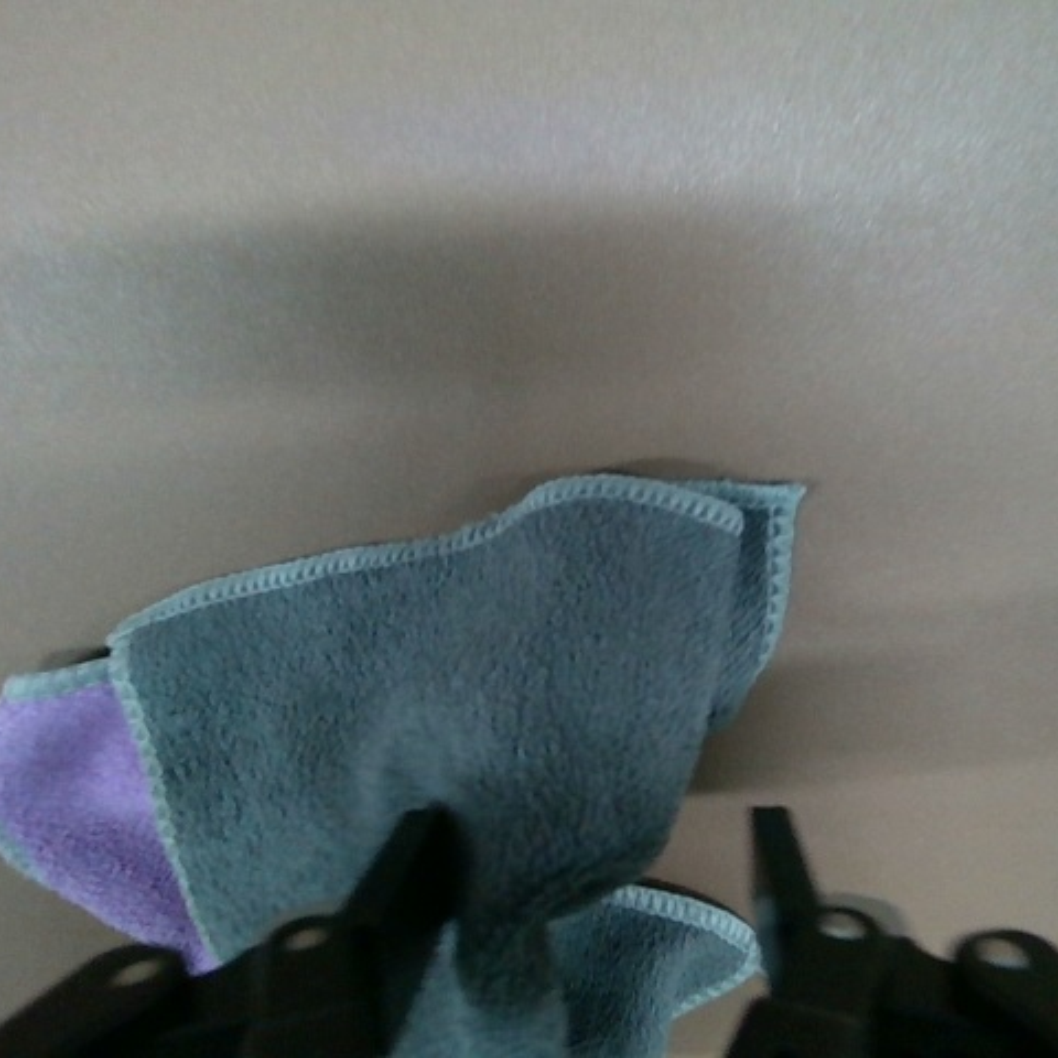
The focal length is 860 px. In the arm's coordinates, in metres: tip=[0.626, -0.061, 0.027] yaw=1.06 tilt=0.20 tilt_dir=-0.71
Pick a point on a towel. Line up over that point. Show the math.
Towel: pixel (497, 706)
Going straight down, the gripper lands at: (599, 842)
Gap right in the image ≈ -0.018 m
Gap up in the image ≈ 0.030 m
Image right, in the arm's axes = (cos(yaw), sin(yaw)) = (cos(1.06), sin(1.06)) = (0.489, 0.872)
Image up, in the arm's axes = (-sin(yaw), cos(yaw)) = (-0.872, 0.489)
Move = gap right × image right + gap up × image up = -0.018 × (0.489, 0.872) + 0.030 × (-0.872, 0.489) = (-0.035, -0.001) m
Target = tip + move = (0.626, -0.061) + (-0.035, -0.001) = (0.591, -0.062) m
Distance to move = √((-0.035)² + (-0.001)²) = 0.035 m
Already lined up (within 0.02 m)? 0.035 ≥ 0.02, so no
